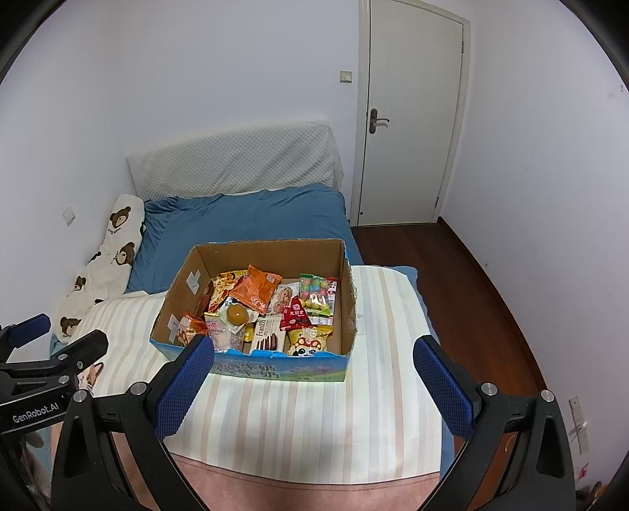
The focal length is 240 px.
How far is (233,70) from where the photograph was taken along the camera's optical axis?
109.9 cm

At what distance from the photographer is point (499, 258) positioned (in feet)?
4.552

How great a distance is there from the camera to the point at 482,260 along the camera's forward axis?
158.8 centimetres

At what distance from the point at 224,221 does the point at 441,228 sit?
193.8 centimetres

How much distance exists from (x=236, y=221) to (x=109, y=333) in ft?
3.366

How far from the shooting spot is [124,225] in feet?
3.687

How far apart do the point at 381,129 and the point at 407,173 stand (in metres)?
0.460

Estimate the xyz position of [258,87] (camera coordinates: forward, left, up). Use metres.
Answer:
(1.218, 0.350, 1.143)

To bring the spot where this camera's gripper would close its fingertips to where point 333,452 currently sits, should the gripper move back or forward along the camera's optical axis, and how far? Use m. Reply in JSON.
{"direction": "forward", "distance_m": 0.164}

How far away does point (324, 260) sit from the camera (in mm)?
514

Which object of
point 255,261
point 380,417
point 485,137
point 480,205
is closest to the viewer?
point 380,417

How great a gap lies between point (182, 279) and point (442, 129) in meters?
2.015

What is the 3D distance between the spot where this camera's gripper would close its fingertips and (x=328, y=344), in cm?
31.8

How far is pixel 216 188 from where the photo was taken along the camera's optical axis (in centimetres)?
156.8

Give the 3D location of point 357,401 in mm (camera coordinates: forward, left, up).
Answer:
(350, -72, -222)

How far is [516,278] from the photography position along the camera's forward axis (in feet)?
4.012

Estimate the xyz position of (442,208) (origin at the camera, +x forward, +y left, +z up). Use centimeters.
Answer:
(204.6, -124.3, 55.8)

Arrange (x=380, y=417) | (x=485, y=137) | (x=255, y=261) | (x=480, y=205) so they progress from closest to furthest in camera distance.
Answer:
(x=380, y=417), (x=255, y=261), (x=485, y=137), (x=480, y=205)

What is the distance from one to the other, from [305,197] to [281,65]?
0.919 m

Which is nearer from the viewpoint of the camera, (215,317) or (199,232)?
(215,317)

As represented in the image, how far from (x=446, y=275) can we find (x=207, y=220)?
1.724m

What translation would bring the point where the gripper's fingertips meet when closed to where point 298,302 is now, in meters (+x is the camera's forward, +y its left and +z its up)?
(0.298, 0.028, -0.028)

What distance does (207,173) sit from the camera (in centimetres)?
149.2

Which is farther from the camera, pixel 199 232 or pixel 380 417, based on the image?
pixel 199 232

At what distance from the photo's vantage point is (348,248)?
114.6 cm

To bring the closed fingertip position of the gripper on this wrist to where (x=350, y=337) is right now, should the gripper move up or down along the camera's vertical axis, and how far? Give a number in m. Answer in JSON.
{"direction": "down", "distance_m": 0.070}

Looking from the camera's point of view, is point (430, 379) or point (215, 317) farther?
point (215, 317)
